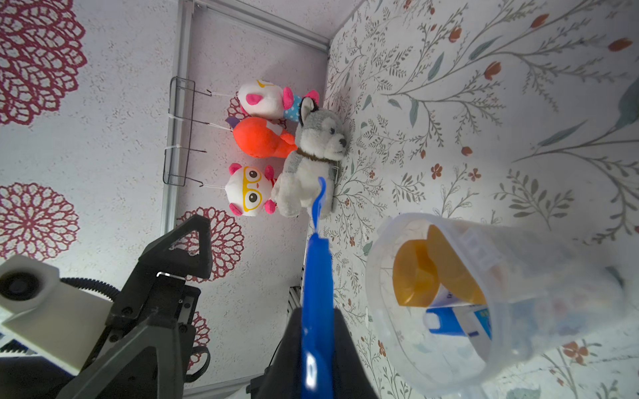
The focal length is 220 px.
How far is the point at 570,96 from me, looking through this camera? Use centimeters.
The camera sees the point at 570,96 at a depth of 16.8 centimetres.
Guess how far the point at 542,120 is from the lens. Use centimeters.
The point at 542,120 appears at a camera distance of 18.2 centimetres.
depth check: the point at 467,236 vs the point at 248,351, which is farther
Of the two, the point at 467,236 and the point at 248,351, the farther is the point at 248,351.
what is distance of the point at 453,56 to the camera
Use centimeters.
Seen from the camera, the point at 453,56 lies at a depth of 26.2 centimetres.
Measure the point at 542,120 to the point at 453,56, straight line. Use centimeters.
The vector from the point at 542,120 to the point at 453,56 has a length of 12.7 centimetres.
